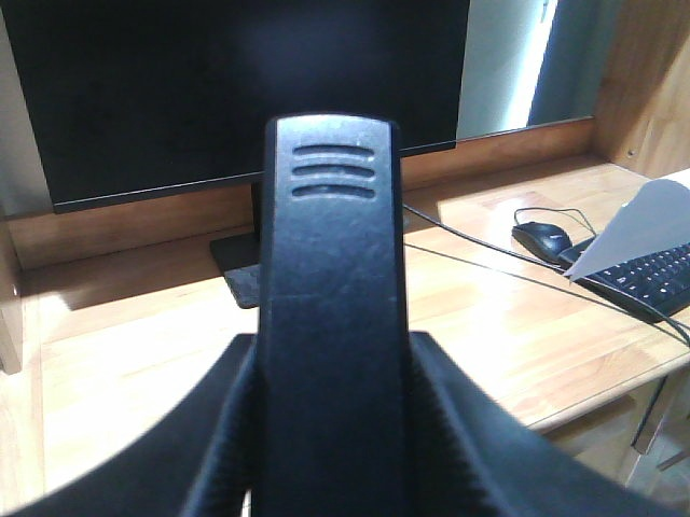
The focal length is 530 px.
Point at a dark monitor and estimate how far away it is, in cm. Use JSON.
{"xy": [216, 86], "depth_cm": 61.1}
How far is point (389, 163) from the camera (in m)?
0.113
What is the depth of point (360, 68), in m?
0.680
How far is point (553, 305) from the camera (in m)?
0.678
